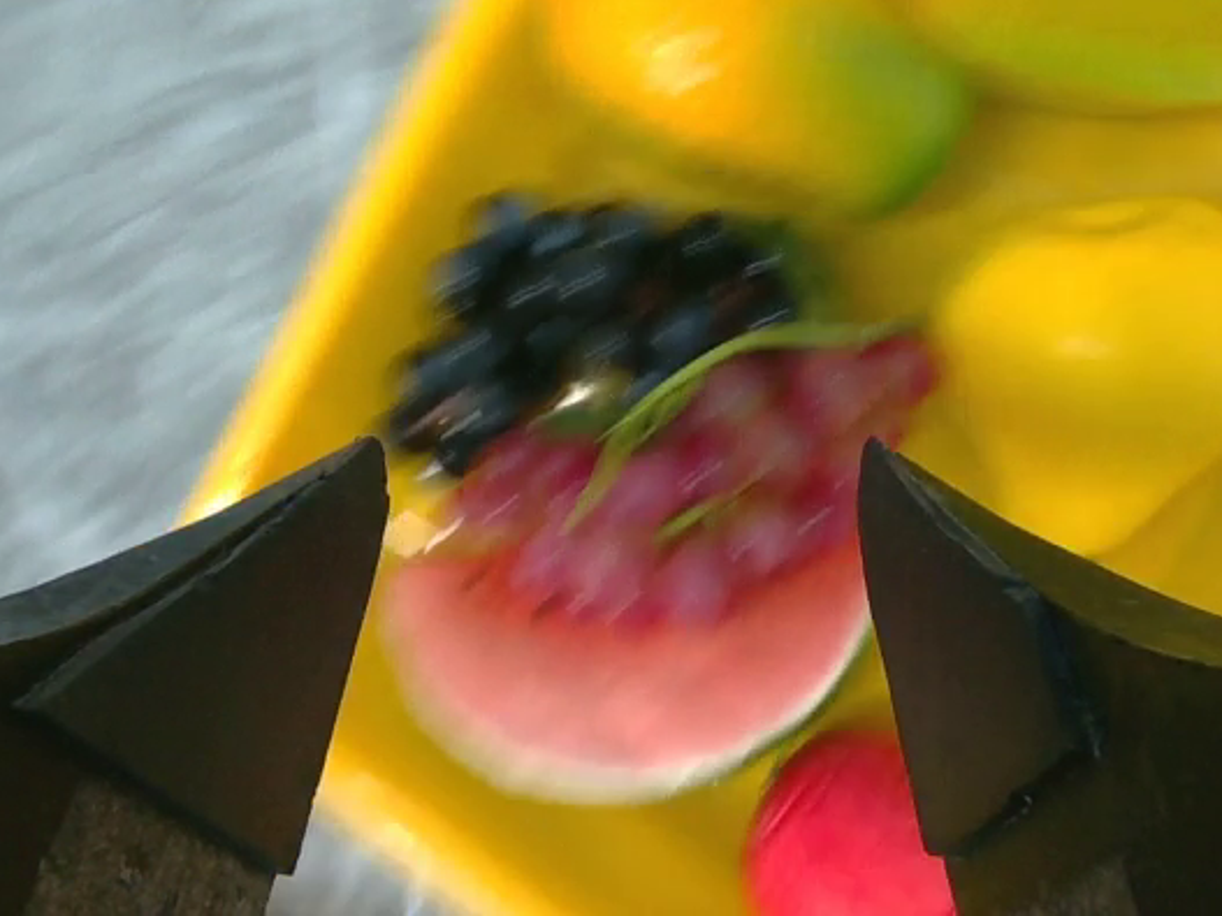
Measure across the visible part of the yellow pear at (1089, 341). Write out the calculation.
Physical size ~ 6.8 cm
Edge pixels: (1007, 244), (1200, 472)
Apparent size = sqrt((1200 - 1007)**2 + (472 - 244)**2) = 299 px
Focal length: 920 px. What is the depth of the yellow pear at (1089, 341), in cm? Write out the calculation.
Distance = focal length * physical size / apparent size = 920 * 6.8 / 299 = 20.9 cm
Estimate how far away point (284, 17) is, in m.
0.306
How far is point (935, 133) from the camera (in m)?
0.225
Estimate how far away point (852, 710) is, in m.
0.246
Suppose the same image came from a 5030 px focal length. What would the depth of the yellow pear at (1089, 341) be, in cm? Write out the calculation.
Distance = focal length * physical size / apparent size = 5030 * 6.8 / 299 = 114.4 cm
